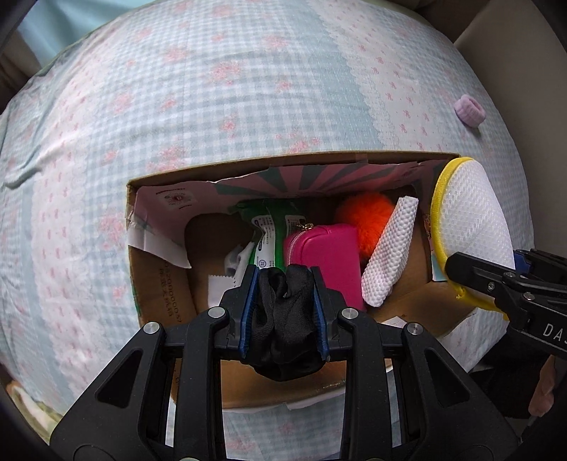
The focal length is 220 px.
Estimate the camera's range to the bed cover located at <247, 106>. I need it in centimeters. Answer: I'd say 25.5 centimeters.
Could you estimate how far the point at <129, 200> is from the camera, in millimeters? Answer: That's 125 millimeters.
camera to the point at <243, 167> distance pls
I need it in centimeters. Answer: 14.5 centimeters, roughly.
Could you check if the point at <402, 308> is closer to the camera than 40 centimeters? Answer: Yep
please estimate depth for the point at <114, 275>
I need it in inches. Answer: Roughly 7.9 inches from the viewpoint.
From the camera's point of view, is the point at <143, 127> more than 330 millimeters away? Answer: Nope
